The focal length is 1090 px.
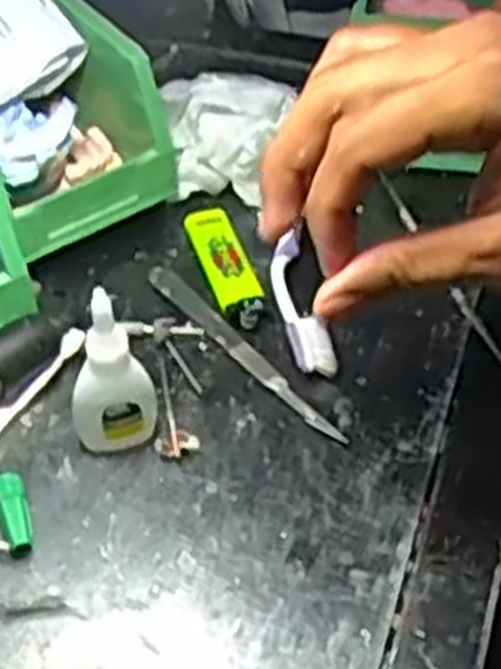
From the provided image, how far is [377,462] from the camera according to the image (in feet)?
1.52

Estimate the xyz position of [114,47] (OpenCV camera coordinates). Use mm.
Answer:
(-67, -141, 536)

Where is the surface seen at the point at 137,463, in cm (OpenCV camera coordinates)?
(-4.9, 5.6, 46.3)

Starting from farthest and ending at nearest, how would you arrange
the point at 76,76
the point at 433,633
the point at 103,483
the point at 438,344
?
the point at 76,76 > the point at 438,344 > the point at 103,483 > the point at 433,633

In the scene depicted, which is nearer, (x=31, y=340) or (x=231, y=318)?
(x=31, y=340)

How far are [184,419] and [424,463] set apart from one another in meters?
0.10

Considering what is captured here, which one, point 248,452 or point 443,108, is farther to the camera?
point 248,452

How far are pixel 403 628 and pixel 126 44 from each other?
0.987 ft

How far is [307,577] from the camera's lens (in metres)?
0.43

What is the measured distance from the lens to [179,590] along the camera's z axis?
421mm

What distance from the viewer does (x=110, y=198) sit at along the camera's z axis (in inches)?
21.45

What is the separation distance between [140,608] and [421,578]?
0.364 feet

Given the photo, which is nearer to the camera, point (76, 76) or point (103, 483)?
point (103, 483)

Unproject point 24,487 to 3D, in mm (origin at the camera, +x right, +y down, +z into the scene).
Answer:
(-93, 63, 440)

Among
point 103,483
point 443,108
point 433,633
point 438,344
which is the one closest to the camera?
point 443,108

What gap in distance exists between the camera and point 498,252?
0.35 m

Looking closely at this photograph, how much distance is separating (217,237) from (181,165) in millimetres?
49

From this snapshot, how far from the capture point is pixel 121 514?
1.458ft

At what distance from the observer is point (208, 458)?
46.5 cm

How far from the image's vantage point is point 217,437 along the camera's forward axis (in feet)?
1.55

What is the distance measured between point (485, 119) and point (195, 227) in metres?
0.24

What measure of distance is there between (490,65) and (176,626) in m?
0.23

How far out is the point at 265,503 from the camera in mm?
449
